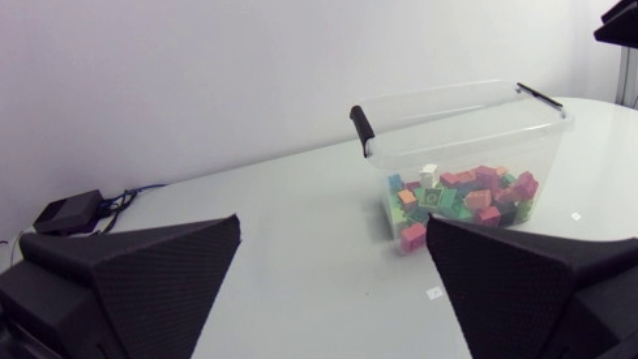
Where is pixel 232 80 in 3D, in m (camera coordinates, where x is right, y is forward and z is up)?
(-0.194, 0.611, 0.216)

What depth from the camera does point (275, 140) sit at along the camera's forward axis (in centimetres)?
70.1

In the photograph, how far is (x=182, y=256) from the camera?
2.73 inches

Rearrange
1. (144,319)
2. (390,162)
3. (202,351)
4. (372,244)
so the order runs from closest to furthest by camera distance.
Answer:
(144,319), (390,162), (202,351), (372,244)

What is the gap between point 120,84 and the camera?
1.829ft

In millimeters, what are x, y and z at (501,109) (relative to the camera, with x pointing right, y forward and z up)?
(317, 433, 116)

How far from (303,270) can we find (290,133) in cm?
37.9

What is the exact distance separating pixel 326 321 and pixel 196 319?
0.958 feet

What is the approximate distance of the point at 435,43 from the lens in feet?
2.093

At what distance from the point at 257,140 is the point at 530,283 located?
68.3 centimetres

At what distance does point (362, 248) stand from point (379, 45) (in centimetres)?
46.3

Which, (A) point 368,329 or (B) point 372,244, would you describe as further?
(B) point 372,244

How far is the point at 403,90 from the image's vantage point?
689mm

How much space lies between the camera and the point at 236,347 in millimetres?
313

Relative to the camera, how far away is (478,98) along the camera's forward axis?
421 mm

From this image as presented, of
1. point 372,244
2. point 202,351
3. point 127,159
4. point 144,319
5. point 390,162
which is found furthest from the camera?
point 127,159

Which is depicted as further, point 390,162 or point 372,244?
point 372,244

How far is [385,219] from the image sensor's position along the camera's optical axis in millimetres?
462

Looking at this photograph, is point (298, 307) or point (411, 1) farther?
point (411, 1)

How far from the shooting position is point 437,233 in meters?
0.095

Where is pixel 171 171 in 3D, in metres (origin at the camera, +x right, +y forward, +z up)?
(-0.378, 0.694, 0.012)

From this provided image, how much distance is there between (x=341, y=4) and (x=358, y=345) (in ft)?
2.055

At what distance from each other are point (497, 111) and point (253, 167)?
0.536 meters
